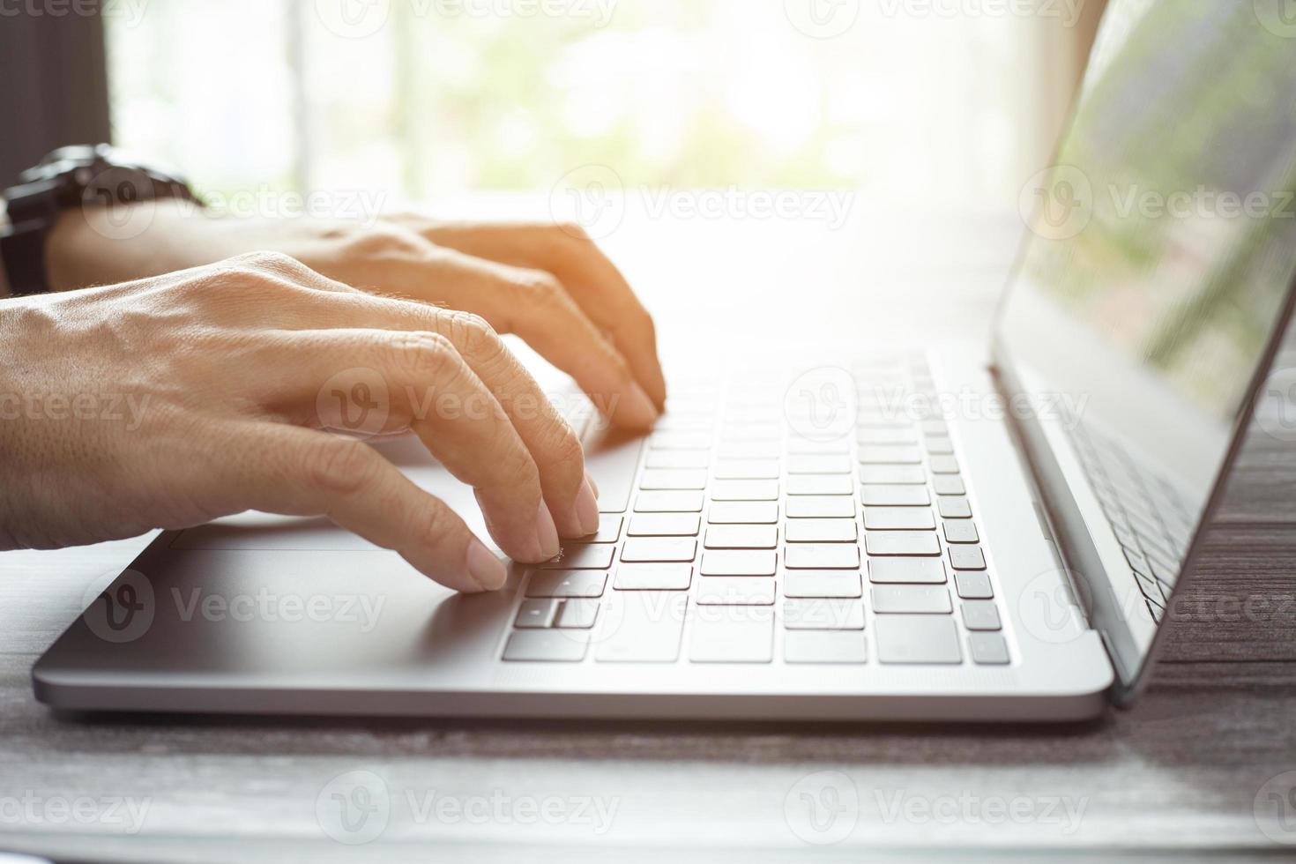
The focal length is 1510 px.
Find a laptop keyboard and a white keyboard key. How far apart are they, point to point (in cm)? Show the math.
Laptop keyboard: at (775, 538), depth: about 36.7 cm
White keyboard key: at (642, 627), depth: about 32.1 cm
Gap in the image plane: about 3.6 cm
Depth gap = 36.7 - 32.1 = 4.6 cm
Distance = sqrt(gap in the image plane^2 + depth gap^2) = sqrt(3.6^2 + 4.6^2) = 5.8 cm
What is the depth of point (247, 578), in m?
0.352
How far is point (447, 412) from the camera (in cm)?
34.3
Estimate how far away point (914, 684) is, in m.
0.300
